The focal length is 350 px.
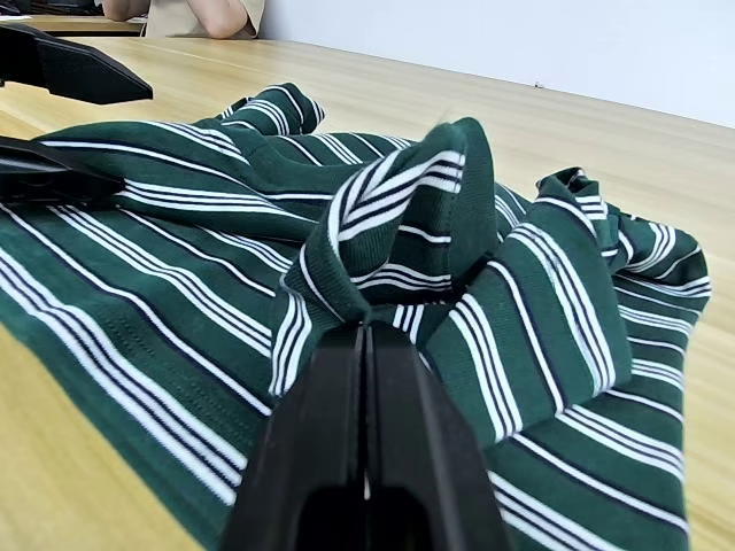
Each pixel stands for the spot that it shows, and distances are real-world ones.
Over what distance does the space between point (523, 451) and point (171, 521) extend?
0.314 ft

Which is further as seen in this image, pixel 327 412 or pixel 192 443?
pixel 192 443

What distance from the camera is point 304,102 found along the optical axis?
239mm

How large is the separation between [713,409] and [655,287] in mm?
61

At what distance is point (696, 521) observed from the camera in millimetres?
98

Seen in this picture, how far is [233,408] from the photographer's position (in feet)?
0.35

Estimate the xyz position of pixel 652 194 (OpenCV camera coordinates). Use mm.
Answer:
(238, -86, 292)

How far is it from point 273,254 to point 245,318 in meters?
0.04

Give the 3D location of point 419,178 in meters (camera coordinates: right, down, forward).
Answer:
(0.015, -0.035, 0.103)

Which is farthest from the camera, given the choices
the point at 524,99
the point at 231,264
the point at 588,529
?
the point at 524,99

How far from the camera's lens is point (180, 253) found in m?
0.15

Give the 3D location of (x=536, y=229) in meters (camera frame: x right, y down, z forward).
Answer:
(0.057, -0.023, 0.119)

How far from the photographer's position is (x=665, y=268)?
6.50 inches

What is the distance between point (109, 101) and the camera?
0.649ft

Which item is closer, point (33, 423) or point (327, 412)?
point (327, 412)

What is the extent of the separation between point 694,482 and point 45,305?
0.23m

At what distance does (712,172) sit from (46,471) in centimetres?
54.3

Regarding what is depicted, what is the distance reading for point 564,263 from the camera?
0.377ft

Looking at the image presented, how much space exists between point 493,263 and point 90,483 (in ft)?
0.43

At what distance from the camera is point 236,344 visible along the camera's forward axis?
123 millimetres

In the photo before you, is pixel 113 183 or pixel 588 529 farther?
pixel 113 183

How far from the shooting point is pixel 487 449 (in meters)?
0.10

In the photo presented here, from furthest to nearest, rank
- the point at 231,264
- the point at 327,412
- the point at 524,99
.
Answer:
the point at 524,99
the point at 231,264
the point at 327,412
